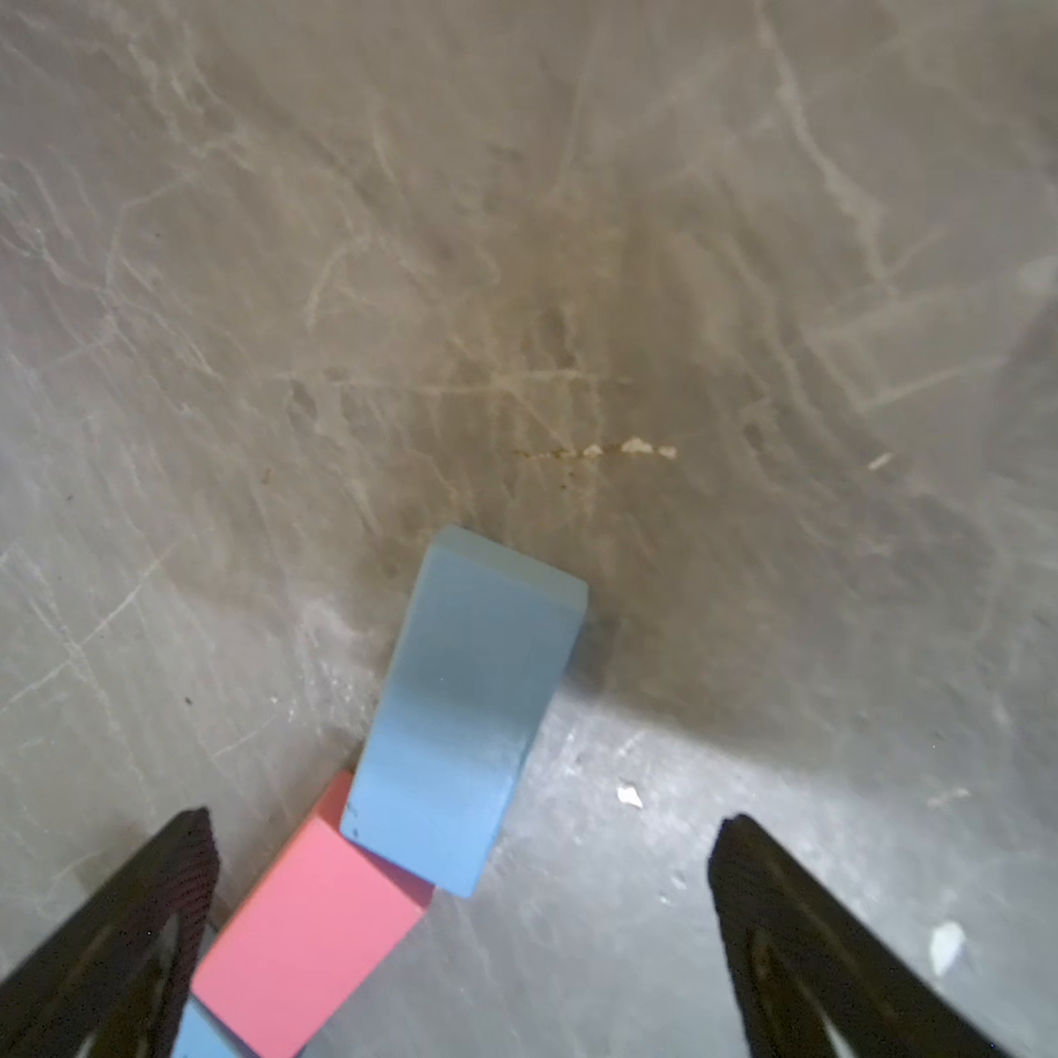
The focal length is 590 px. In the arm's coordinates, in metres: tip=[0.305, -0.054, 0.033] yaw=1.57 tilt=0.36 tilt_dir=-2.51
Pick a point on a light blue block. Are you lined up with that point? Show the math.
Light blue block: at (465, 705)
Where the gripper would land: (468, 790)
Error right in the image ≈ 0.000 m
Error up in the image ≈ 0.016 m
Image right, in the arm's axes = (cos(yaw), sin(yaw)) = (cos(1.57), sin(1.57)) = (0.001, 1.000)
Image up, in the arm's axes = (-sin(yaw), cos(yaw)) = (-1.000, 0.001)
Move = error right × image right + error up × image up = 0.000 × (0.001, 1.000) + 0.016 × (-1.000, 0.001) = (-0.016, 0.000) m
New position = tip + move = (0.305, -0.054) + (-0.016, 0.000) = (0.289, -0.054) m
Distance to move = √((-0.016)² + 0.000²) = 0.016 m
Lined up (within 0.02 m)? 0.016 < 0.02, so yes
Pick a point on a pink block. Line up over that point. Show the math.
Pink block: at (304, 944)
Where the gripper would land: (468, 790)
Error right in the image ≈ -0.036 m
Error up in the image ≈ -0.040 m
Image right, in the arm's axes = (cos(yaw), sin(yaw)) = (cos(1.57), sin(1.57)) = (0.001, 1.000)
Image up, in the arm's axes = (-sin(yaw), cos(yaw)) = (-1.000, 0.001)
Move = error right × image right + error up × image up = -0.036 × (0.001, 1.000) + (-0.040) × (-1.000, 0.001) = (0.040, -0.036) m
New position = tip + move = (0.305, -0.054) + (0.040, -0.036) = (0.345, -0.090) m
Distance to move = √(0.040² + (-0.036)²) = 0.054 m
Lined up already (within 0.02 m)? 0.054 ≥ 0.02, so no
